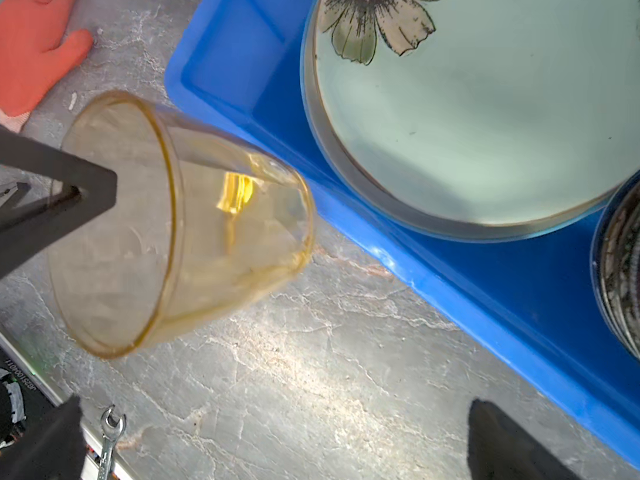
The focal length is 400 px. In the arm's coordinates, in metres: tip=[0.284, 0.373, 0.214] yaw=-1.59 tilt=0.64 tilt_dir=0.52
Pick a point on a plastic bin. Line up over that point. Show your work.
Plastic bin: at (454, 287)
Going straight down, the gripper lands at: (371, 294)
Gap right in the image ≈ 0.048 m
Gap up in the image ≈ 0.019 m
Image right, in the arm's axes = (cos(yaw), sin(yaw)) = (cos(-1.59), sin(-1.59)) = (-0.019, -1.000)
Image up, in the arm's axes = (-sin(yaw), cos(yaw)) = (1.000, -0.019)
Move = gap right × image right + gap up × image up = 0.048 × (-0.019, -1.000) + 0.019 × (1.000, -0.019) = (0.018, -0.048) m
New position = tip + move = (0.284, 0.373) + (0.018, -0.048) = (0.302, 0.325) m
Distance to move = √(0.018² + (-0.048)²) = 0.051 m
Already lined up (within 0.02 m)? 0.051 ≥ 0.02, so no
